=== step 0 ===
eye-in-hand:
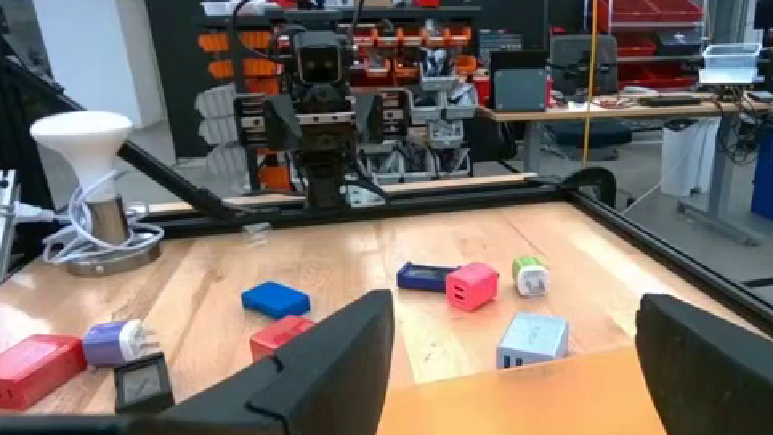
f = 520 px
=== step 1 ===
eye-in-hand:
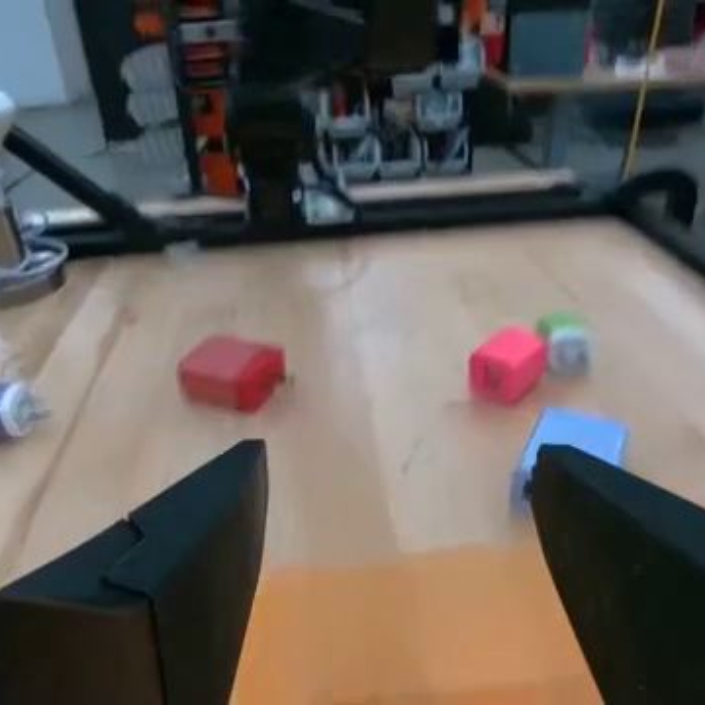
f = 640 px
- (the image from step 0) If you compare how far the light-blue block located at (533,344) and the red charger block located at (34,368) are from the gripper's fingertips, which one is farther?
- the red charger block
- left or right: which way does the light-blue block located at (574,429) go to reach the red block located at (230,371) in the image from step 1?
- left
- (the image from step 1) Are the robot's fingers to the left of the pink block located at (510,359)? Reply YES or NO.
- YES
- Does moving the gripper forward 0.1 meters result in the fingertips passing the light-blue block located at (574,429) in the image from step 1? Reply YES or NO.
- NO
